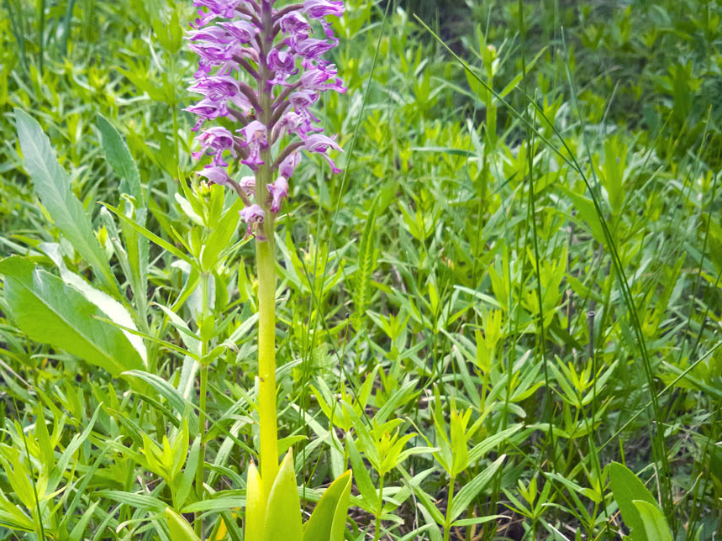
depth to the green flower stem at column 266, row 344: 345 millimeters
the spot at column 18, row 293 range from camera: 447 millimeters
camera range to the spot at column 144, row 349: 475 millimeters
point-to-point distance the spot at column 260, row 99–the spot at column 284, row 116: 11 millimeters
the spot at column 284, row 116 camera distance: 351 millimeters
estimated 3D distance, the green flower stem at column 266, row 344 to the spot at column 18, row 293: 159 millimeters
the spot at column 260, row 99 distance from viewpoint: 351 millimeters
